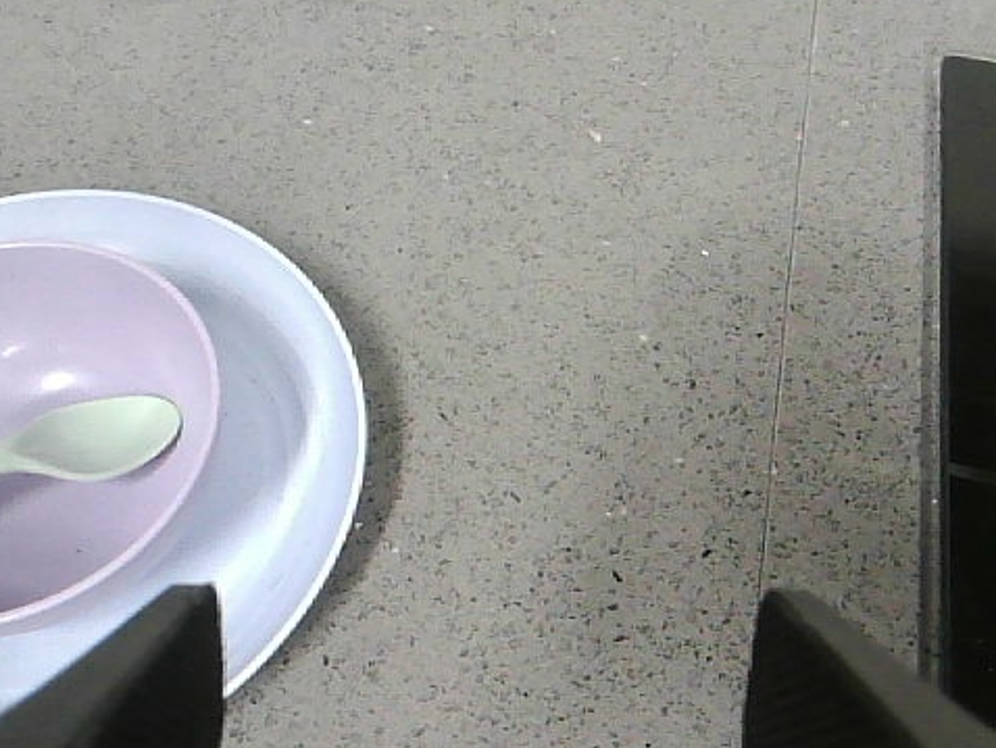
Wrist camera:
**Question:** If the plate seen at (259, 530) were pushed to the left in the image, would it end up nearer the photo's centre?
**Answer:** no

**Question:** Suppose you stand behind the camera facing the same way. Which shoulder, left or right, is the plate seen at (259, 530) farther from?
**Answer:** right

